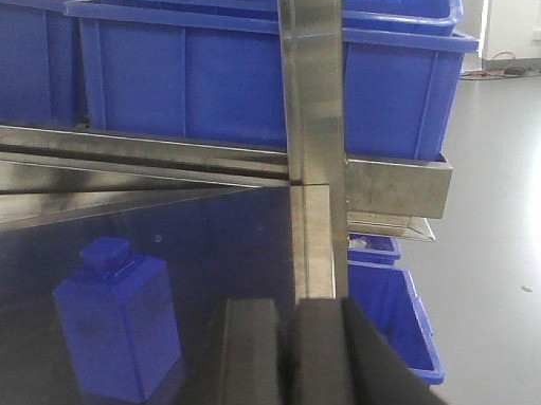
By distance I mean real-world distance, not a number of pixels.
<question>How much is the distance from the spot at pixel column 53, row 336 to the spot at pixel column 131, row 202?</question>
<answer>244 mm</answer>
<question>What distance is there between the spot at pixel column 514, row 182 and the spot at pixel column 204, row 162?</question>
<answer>1964 mm</answer>
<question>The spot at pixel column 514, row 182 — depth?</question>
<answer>2241 mm</answer>
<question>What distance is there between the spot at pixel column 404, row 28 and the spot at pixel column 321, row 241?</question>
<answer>269 mm</answer>
